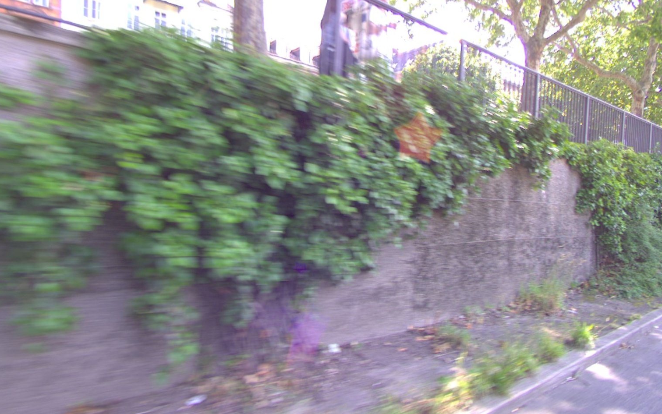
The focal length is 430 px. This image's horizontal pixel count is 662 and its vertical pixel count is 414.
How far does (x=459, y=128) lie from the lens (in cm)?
429

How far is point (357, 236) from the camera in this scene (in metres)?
3.54

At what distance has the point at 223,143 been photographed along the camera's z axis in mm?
2846

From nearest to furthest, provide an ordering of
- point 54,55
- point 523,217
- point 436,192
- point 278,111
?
point 54,55
point 278,111
point 436,192
point 523,217

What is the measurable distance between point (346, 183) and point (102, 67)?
1.63 m

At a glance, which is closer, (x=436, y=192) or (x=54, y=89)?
(x=54, y=89)

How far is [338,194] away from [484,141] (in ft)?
7.19

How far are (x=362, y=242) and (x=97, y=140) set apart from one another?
7.46 feet

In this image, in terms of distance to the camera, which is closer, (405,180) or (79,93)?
(79,93)

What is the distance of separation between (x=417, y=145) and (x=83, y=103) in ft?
8.29

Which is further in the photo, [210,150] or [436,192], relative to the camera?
[436,192]

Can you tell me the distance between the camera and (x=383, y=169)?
3720 millimetres

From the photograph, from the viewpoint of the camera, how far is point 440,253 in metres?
4.81

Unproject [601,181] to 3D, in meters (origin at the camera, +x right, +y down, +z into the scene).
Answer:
(4.43, -0.41, 7.13)

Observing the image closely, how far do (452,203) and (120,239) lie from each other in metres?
3.30

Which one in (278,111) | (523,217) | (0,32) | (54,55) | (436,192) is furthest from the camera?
(523,217)

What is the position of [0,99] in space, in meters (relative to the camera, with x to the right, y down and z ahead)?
(-1.73, -0.54, 2.27)

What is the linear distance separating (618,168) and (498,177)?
145 inches

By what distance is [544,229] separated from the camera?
645 cm

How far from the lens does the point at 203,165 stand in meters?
2.68

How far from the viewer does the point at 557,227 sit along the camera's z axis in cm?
673

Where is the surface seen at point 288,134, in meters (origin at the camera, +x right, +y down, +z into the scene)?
(-0.34, -0.55, 3.40)

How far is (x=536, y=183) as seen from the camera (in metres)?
6.15
